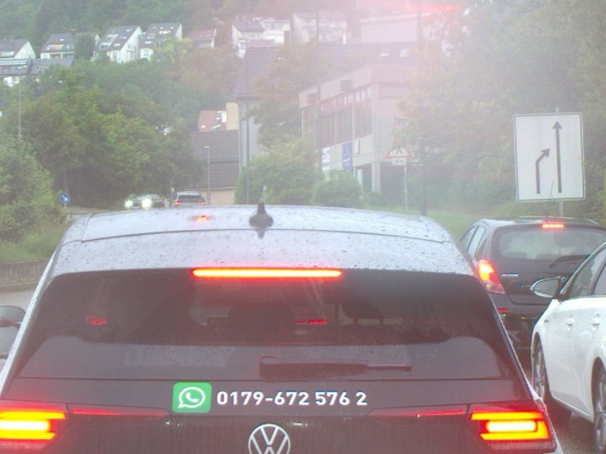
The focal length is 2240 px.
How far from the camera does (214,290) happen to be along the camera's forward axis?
5919 millimetres

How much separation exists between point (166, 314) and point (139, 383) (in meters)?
0.20

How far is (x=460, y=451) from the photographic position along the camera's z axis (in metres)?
5.86

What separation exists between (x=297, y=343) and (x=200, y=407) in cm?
30

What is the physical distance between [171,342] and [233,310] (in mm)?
202

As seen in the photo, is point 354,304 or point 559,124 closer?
point 354,304

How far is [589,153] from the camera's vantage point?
41.0m

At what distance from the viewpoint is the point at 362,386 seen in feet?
19.1

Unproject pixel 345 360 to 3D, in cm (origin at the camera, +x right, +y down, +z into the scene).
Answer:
(11, 34, 580)

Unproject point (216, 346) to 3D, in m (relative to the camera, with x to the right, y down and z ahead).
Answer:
(-0.22, 0.31, 5.79)

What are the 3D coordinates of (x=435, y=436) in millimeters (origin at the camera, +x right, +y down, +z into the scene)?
(347, 543, 5851)

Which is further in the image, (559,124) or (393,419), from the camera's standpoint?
(559,124)

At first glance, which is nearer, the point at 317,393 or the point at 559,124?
the point at 317,393

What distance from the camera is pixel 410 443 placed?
5851 mm

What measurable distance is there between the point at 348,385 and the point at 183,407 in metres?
0.43

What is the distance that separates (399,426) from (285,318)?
0.41 metres

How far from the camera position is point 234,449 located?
19.1 ft

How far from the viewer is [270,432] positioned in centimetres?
584

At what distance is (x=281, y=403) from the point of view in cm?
580

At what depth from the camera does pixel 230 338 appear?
19.1 feet

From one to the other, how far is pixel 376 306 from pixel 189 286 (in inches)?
19.6
